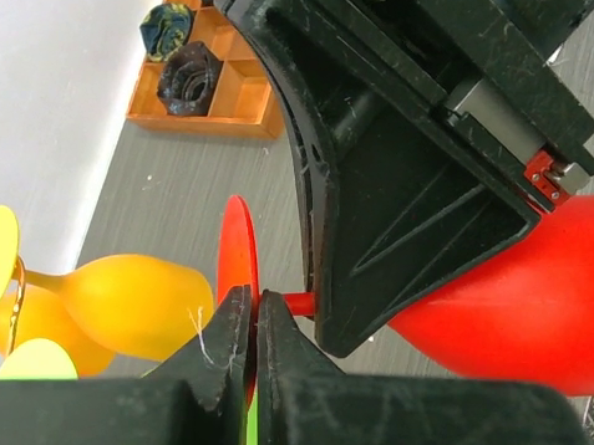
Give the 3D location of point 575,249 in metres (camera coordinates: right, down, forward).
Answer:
(0.083, 0.008, 0.152)

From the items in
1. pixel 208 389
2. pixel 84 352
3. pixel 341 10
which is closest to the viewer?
pixel 208 389

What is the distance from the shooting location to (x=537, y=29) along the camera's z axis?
0.376 feet

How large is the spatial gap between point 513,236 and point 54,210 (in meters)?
0.755

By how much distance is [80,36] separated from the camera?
0.744 meters

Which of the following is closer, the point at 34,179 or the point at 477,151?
the point at 477,151

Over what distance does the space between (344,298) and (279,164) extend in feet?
1.552

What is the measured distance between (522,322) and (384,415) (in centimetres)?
13.7

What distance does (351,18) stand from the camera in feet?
0.319

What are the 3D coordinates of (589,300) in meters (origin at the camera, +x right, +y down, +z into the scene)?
(0.086, 0.023, 0.148)

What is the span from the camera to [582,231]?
15.4cm

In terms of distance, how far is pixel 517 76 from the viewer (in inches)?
4.25

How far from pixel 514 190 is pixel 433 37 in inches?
2.00

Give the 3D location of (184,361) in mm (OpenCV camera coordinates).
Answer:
(-20, 25, 86)

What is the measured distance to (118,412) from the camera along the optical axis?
32 millimetres

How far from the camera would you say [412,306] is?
168 mm

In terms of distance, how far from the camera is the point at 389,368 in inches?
19.06

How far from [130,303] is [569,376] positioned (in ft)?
0.878

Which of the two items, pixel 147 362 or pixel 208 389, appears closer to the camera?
pixel 208 389

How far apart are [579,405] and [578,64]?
30.7cm

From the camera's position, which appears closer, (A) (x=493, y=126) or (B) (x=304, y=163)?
(A) (x=493, y=126)

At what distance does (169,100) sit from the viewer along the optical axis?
666 millimetres

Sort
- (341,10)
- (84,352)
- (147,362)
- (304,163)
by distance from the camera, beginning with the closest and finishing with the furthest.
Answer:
1. (341,10)
2. (304,163)
3. (84,352)
4. (147,362)
